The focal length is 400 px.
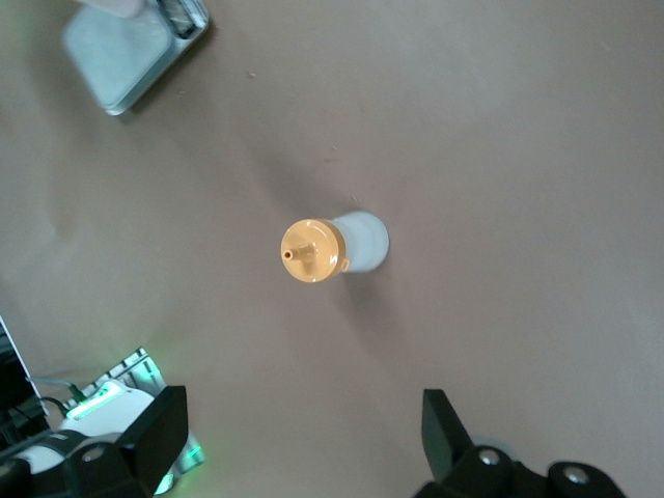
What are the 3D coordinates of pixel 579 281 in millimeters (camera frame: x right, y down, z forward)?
(250, 31, 406)

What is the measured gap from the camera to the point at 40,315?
0.687 m

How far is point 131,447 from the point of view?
0.371 feet

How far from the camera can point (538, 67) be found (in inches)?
15.90

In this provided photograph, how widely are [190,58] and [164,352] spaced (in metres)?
0.422

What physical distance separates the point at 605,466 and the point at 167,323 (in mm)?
569

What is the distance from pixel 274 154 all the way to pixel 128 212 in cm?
25.9

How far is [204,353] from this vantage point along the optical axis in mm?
573

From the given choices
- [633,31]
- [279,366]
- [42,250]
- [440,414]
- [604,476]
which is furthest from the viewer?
[42,250]

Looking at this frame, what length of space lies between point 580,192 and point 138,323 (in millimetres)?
611

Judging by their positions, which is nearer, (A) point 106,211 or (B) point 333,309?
(B) point 333,309

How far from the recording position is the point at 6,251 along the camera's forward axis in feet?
2.302

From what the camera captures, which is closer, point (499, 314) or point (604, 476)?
point (604, 476)

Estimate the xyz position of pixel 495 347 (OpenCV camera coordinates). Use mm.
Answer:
(176, 106, 439)

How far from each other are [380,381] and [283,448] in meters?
0.174

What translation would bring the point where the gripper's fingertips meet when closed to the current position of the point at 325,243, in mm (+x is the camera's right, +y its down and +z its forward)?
(3, -66, 165)

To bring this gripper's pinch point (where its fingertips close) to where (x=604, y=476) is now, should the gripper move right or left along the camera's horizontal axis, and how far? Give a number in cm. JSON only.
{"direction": "right", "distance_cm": 7.5}

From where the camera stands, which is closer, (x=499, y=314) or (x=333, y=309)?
(x=499, y=314)

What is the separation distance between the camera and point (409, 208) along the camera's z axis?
460 mm

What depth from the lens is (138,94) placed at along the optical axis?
551 millimetres

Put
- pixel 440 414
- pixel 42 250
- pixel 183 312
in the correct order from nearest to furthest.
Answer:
1. pixel 440 414
2. pixel 183 312
3. pixel 42 250

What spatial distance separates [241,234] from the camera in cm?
53.8

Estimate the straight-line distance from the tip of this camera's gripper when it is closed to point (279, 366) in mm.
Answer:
386

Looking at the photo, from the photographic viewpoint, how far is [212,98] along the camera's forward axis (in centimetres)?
53.8

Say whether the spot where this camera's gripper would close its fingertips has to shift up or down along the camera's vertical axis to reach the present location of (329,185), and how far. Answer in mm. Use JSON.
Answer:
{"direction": "up", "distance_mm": 140}

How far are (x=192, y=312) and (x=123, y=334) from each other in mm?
141

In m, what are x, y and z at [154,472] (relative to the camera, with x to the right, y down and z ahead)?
(-0.056, 0.068, 0.123)
